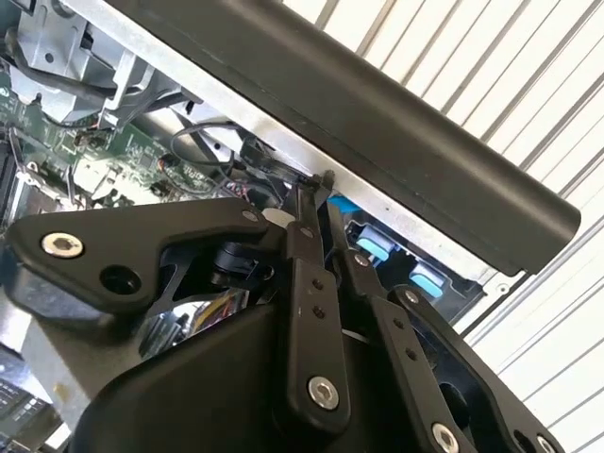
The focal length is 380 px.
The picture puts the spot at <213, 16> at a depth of 5.8 inches.
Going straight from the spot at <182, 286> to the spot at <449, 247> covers 4.4 inches.
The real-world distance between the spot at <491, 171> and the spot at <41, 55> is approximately 10.8 inches.
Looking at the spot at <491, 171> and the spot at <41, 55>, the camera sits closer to the spot at <491, 171>.
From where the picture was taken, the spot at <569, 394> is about 13.9 inches away.
